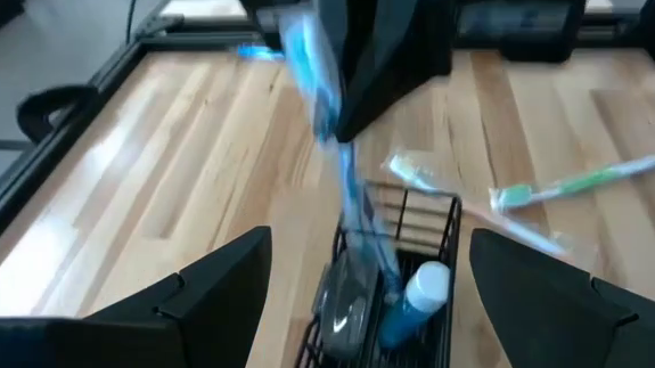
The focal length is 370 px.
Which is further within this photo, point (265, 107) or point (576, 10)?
point (265, 107)

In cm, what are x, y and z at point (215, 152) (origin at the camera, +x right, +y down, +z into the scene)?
(-13.0, -3.7, 43.6)

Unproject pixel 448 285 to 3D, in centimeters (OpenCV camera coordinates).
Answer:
(6.7, 5.6, 20.0)

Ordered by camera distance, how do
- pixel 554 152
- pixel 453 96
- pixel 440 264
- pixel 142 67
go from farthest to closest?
pixel 142 67, pixel 453 96, pixel 554 152, pixel 440 264

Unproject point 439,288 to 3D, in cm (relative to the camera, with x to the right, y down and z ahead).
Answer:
(6.0, 5.7, 19.7)

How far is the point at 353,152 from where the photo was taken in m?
0.187

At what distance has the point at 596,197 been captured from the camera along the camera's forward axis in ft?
1.106

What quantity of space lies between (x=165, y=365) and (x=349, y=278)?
170mm

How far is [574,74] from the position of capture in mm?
457

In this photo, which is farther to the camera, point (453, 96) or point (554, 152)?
point (453, 96)

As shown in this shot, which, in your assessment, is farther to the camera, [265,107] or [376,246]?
[265,107]

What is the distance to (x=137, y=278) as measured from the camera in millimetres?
338

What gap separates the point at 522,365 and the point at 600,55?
0.553 m

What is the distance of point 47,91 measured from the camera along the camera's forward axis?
0.464m

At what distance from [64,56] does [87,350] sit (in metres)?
2.986

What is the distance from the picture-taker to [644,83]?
0.431m

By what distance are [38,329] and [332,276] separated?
0.626 ft

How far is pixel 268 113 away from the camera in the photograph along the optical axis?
472mm

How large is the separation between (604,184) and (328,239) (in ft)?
0.893

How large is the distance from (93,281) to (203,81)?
307mm

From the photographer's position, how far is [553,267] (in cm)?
7.6

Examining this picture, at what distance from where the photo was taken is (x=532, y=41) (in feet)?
0.587

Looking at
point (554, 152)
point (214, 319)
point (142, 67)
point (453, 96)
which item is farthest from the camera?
point (142, 67)
